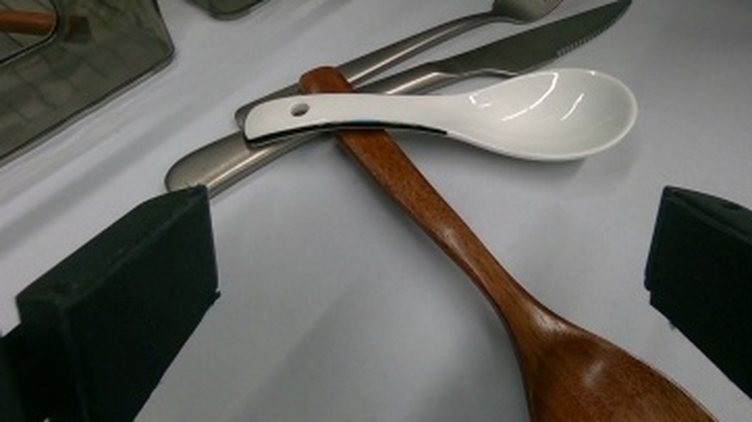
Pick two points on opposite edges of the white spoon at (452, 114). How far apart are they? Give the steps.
True size ≈ 13.1 cm
Edges: (248, 114), (634, 114)
Size in pixels = 634 − 248 = 386 px
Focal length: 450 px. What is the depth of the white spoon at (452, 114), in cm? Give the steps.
Depth = focal length × true size / size in pixels = 450 × 13.1 / 386 = 15.3 cm
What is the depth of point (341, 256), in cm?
13.9
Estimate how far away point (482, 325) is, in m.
0.13
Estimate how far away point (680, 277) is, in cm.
7.3
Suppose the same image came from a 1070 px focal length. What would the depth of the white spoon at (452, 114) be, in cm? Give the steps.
Depth = focal length × true size / size in pixels = 1070 × 13.1 / 386 = 36.3 cm
